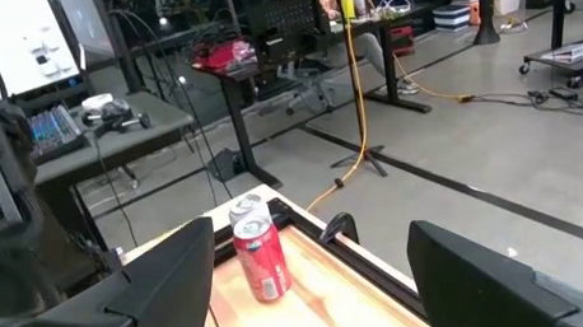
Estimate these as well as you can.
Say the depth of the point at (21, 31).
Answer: The depth is 273.4 cm.
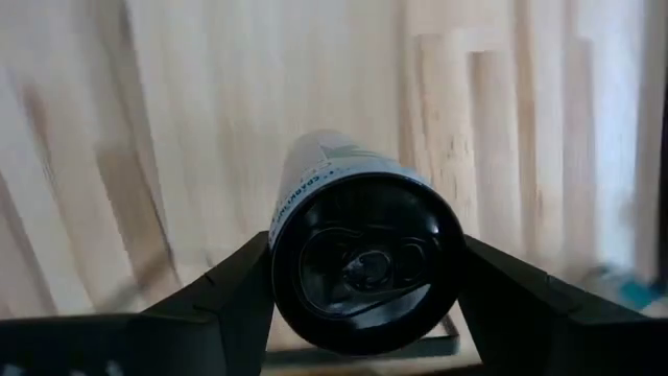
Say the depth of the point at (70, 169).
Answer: The depth is 31.6 cm.
